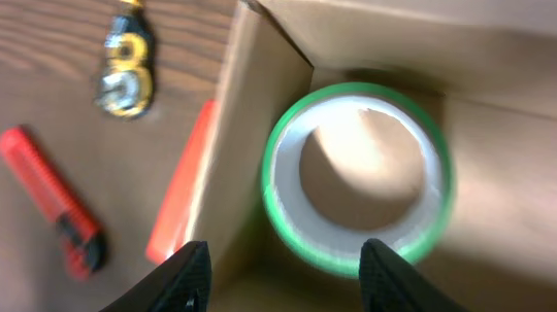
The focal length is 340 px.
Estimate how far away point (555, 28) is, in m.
0.10
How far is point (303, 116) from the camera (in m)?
0.17
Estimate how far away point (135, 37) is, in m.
0.24
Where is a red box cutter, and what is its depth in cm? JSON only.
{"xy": [65, 214], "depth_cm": 26.1}
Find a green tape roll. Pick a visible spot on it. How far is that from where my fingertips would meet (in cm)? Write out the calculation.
Where the fingertips would meet: pixel (283, 265), depth: about 9.5 cm
Green tape roll: pixel (322, 242), depth: about 16.6 cm
Ahead = object depth - fingertip depth = 16.6 - 9.5 = 7.1 cm
Right of the fingertips: about 1.9 cm
Down from the fingertips: about 1.5 cm
Straight-line distance = sqrt(ahead^2 + right^2 + down^2) = sqrt(7.1^2 + 1.9^2 + 1.5^2) = 7.5 cm
